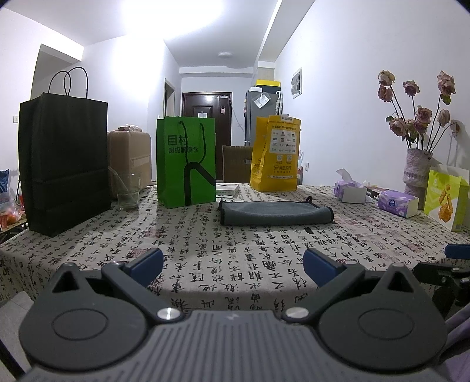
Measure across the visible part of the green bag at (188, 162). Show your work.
Physical size ≈ 18.3 cm
Edge pixels: (156, 162), (214, 162)
Size in pixels = 214 − 156 = 58 px
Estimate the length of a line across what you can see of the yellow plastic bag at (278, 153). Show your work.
Physical size ≈ 19.2 cm
Edge pixels: (253, 152), (298, 155)
Size in pixels = √((298 − 253)² + (155 − 152)²) = 45 px
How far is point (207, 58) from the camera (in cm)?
391.2
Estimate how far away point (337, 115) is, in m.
1.542
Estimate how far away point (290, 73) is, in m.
2.701
